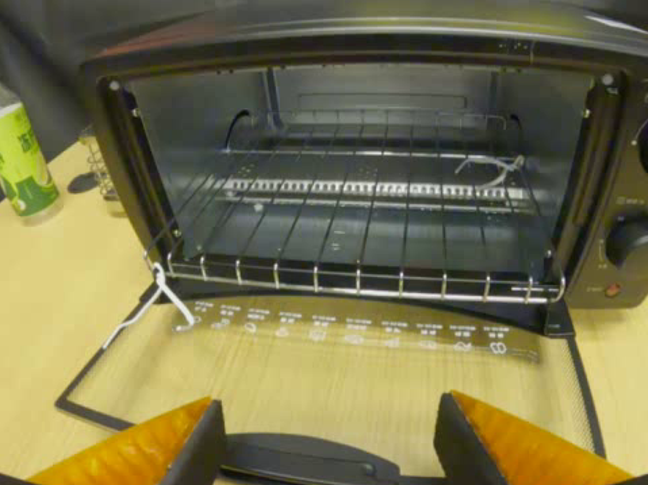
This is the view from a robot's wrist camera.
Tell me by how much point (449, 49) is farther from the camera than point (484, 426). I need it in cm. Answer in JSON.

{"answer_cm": 4.1}

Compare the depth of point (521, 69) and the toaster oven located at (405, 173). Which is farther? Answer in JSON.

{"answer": "toaster oven located at (405, 173)"}

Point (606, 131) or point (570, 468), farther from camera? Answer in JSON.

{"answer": "point (606, 131)"}

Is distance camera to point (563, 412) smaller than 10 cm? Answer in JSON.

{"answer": false}

